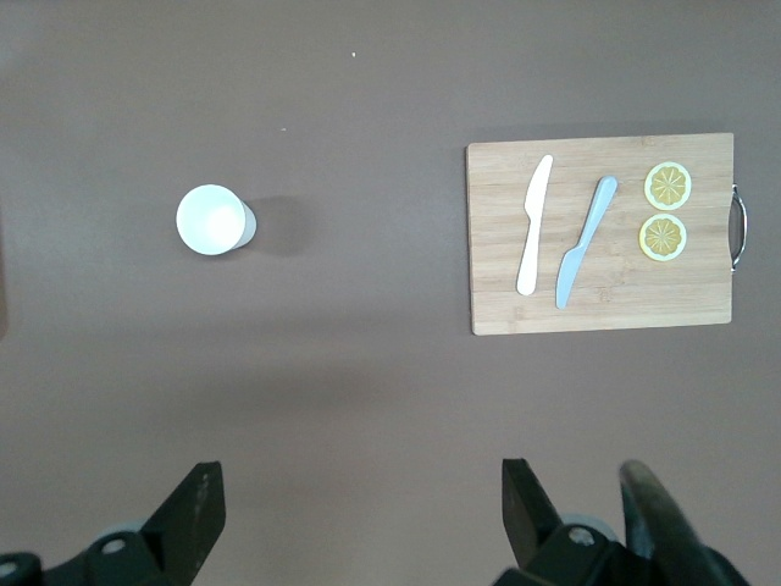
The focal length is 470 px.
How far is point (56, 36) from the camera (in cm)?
58.1
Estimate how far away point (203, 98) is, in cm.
58.7
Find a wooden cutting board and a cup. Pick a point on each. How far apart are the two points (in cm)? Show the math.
Wooden cutting board: at (625, 289), depth ~ 59.4 cm
Cup: at (215, 222), depth ~ 54.4 cm
Gap across the image ~ 50.5 cm
Depth gap = 59.4 - 54.4 = 5.0 cm
Total distance = sqrt(gap across the image**2 + depth gap**2) = sqrt(50.5**2 + 5.0**2) = 50.7 cm
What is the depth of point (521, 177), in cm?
58.2
